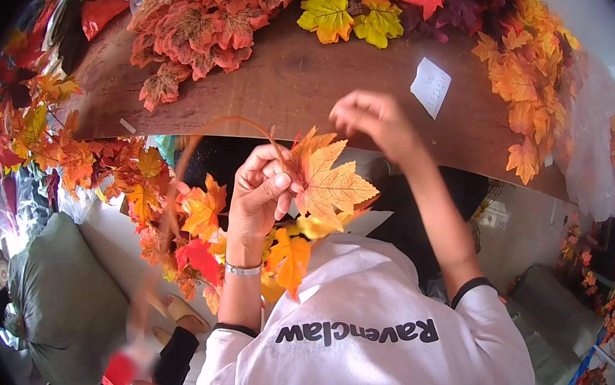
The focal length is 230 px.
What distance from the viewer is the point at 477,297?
0.22m

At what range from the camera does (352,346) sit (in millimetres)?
192

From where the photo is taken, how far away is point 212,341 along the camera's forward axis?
28.2cm

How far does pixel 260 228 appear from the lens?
276mm

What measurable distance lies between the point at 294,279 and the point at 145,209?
0.43m

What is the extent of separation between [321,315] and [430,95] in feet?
1.23

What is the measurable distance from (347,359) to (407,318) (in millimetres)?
85

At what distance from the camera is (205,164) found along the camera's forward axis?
1.082 feet

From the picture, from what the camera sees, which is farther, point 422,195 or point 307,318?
point 422,195

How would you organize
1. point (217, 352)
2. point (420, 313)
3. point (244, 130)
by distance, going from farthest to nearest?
1. point (244, 130)
2. point (217, 352)
3. point (420, 313)

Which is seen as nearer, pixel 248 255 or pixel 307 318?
pixel 307 318

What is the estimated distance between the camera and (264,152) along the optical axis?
0.24m

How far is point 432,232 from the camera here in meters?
0.32

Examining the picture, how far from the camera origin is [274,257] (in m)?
0.26

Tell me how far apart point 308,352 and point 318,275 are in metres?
0.17

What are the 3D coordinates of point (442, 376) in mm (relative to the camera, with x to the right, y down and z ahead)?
(125, 173, 136)

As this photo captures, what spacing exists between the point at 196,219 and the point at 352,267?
0.26 meters

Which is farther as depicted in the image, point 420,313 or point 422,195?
point 422,195

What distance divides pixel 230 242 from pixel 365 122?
226mm

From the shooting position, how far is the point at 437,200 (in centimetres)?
28.0

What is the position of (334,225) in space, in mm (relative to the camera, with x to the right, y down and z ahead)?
(26, 33, 225)

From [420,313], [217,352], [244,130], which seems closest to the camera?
[420,313]

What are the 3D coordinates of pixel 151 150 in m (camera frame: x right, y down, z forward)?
(-0.403, -0.111, 0.488)
